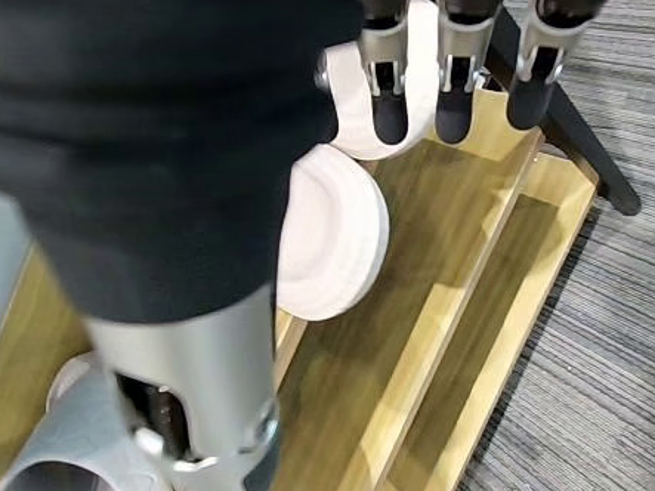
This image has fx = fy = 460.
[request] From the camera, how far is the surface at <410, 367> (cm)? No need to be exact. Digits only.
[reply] 39
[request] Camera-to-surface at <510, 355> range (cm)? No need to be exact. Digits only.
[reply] 52
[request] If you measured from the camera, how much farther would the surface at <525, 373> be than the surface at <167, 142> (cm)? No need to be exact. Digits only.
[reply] 54
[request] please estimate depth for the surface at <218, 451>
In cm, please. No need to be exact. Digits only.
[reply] 6
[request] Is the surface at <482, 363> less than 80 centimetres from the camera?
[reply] Yep
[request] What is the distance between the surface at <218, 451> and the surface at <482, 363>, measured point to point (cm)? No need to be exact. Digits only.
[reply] 52
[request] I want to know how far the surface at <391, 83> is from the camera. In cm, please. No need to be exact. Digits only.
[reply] 16
